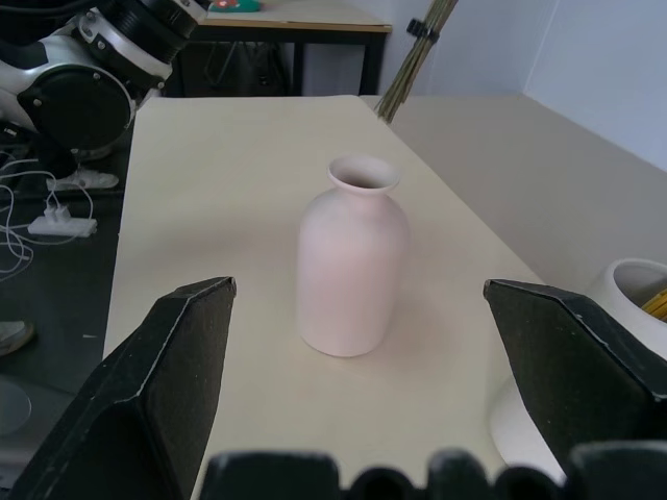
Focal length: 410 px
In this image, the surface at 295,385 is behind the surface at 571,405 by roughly 9.1 inches.
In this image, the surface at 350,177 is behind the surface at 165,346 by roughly 8.2 inches.
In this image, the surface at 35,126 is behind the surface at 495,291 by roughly 6.8 inches.
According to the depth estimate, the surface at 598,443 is 2.6 inches from the camera.
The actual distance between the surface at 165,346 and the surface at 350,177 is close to 8.8 inches.
